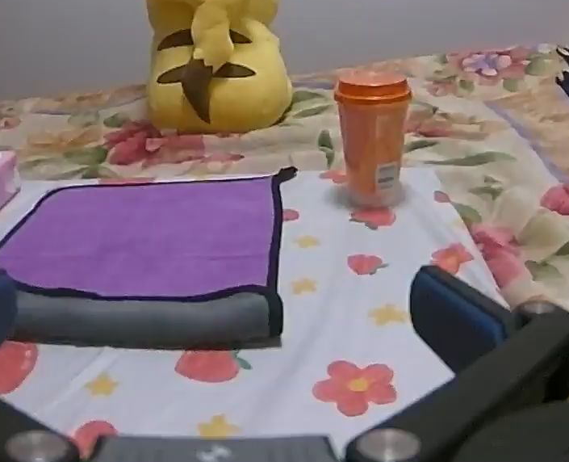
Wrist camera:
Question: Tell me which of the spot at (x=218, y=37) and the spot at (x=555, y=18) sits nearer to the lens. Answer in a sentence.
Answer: I'd say the spot at (x=218, y=37).

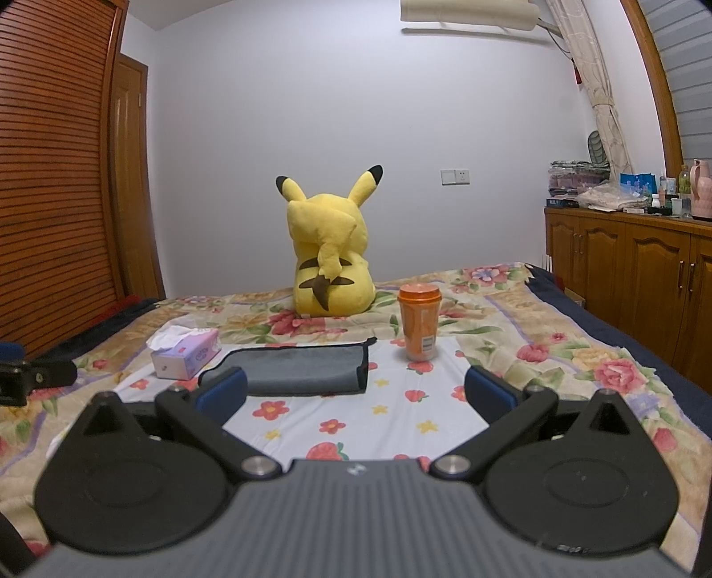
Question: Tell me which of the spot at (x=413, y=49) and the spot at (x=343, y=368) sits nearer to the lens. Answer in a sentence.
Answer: I'd say the spot at (x=343, y=368).

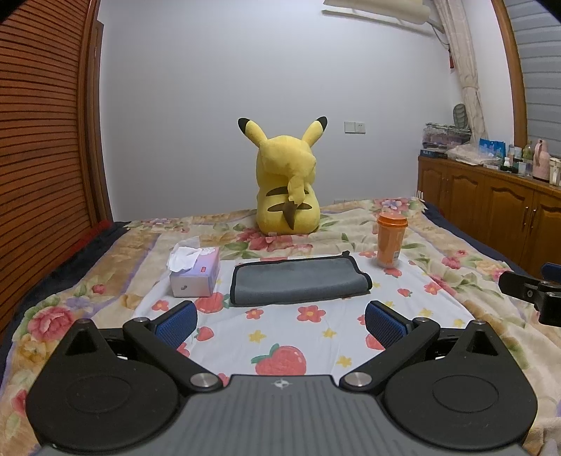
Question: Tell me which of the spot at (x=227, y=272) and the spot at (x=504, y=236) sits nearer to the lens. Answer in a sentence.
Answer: I'd say the spot at (x=227, y=272).

